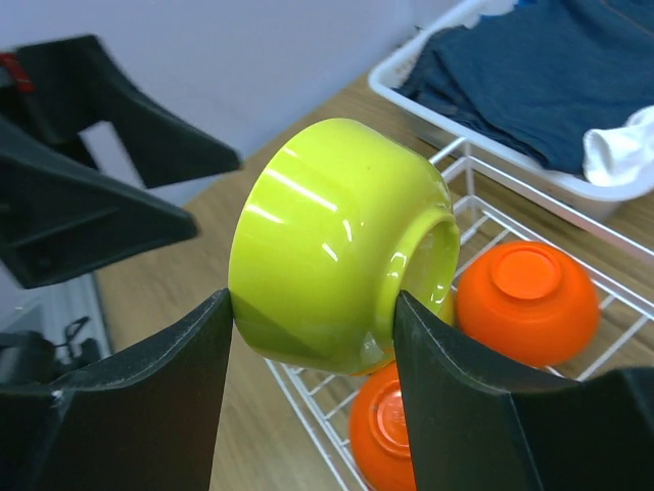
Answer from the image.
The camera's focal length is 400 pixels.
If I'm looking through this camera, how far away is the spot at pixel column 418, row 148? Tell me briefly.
Estimated at 563 mm.
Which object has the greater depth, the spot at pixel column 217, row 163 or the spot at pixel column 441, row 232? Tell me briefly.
The spot at pixel column 217, row 163 is the more distant one.
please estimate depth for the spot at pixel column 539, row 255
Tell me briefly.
Estimated at 311 mm.
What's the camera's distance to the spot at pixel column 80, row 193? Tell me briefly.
Depth: 175 mm.
